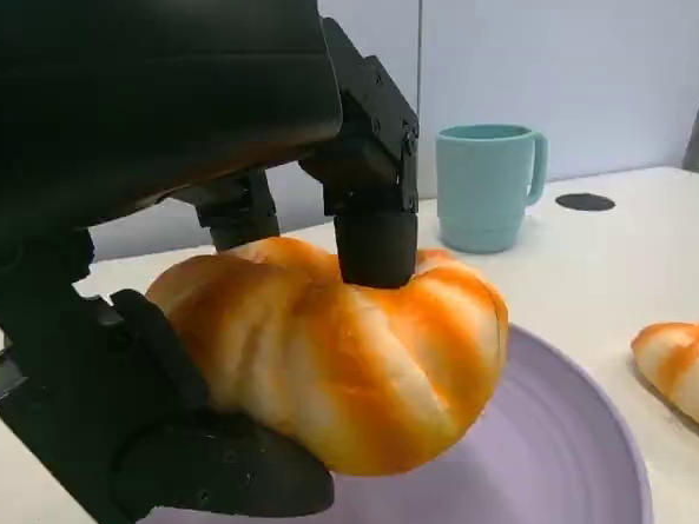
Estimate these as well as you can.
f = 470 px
the spot at pixel 575,495 observed depth - 17 centimetres
Distance (the spot at pixel 522,192, the spot at pixel 594,253) - 8 centimetres
the spot at pixel 582,223 z distance from camera - 45 centimetres
the spot at pixel 532,123-the spot at pixel 534,199 closer to camera - The spot at pixel 534,199
depth reading for the spot at pixel 670,30 - 51 centimetres
point-to-point distance the spot at pixel 670,30–the spot at pixel 534,199 - 30 centimetres
camera range to the spot at pixel 594,253 - 39 centimetres
the spot at pixel 522,192 observed depth - 38 centimetres
